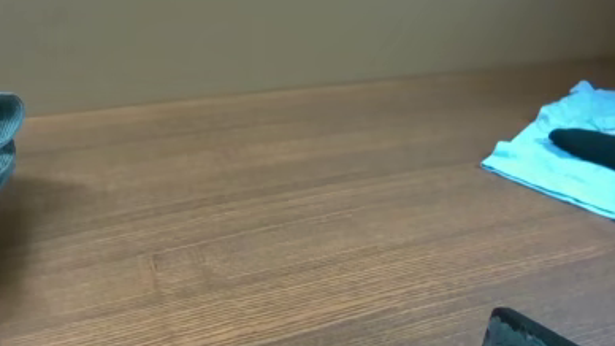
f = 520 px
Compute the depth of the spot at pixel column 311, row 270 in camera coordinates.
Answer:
38.4 cm
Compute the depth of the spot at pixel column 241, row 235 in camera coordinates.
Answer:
40.9 cm
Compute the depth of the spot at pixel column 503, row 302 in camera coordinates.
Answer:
37.9 cm
